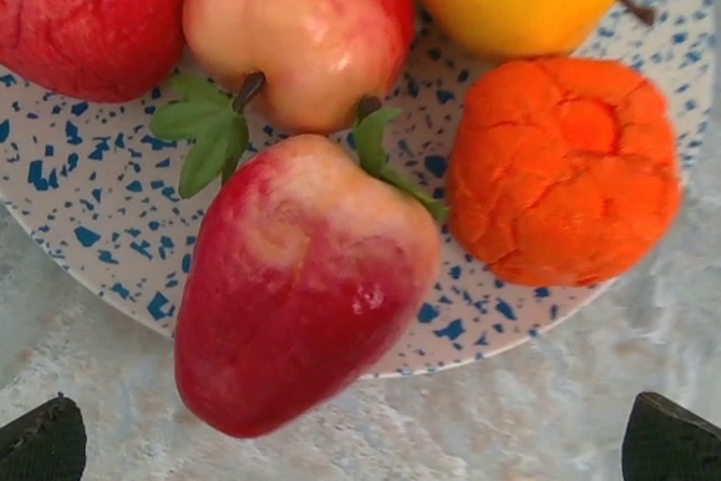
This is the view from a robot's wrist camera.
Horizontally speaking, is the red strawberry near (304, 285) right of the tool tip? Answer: No.
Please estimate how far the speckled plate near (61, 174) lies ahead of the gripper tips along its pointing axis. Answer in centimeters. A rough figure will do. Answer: Estimated 8 cm.
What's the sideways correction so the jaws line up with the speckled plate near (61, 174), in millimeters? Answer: I'd say 84 mm to the left.
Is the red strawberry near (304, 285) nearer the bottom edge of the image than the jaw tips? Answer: No.
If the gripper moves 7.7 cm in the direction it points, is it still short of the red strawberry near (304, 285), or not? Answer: No.
